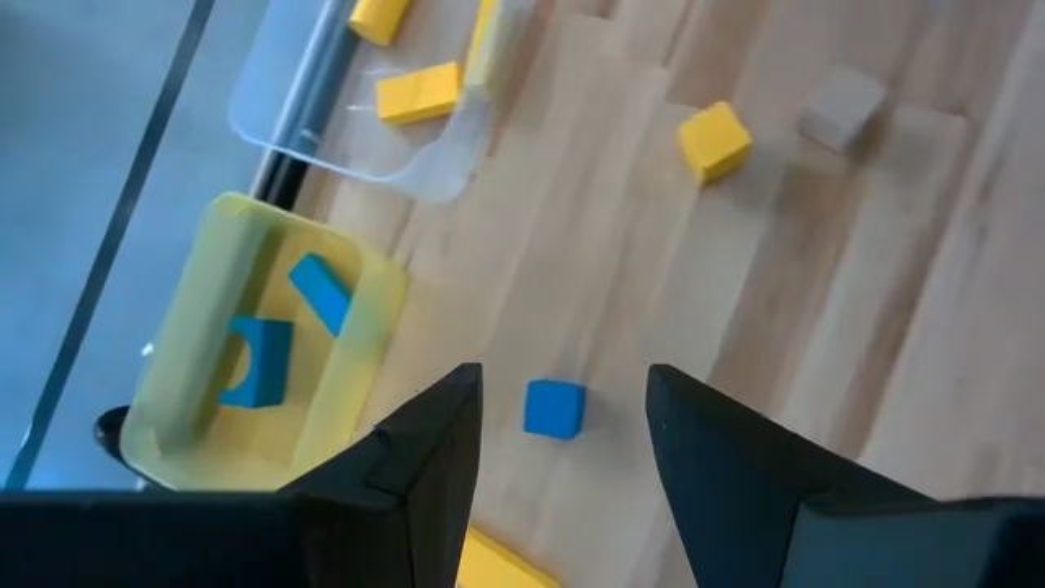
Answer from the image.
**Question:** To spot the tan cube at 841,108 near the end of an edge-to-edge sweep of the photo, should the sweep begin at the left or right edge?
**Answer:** left

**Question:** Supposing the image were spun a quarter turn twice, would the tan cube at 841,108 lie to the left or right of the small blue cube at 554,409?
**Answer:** left

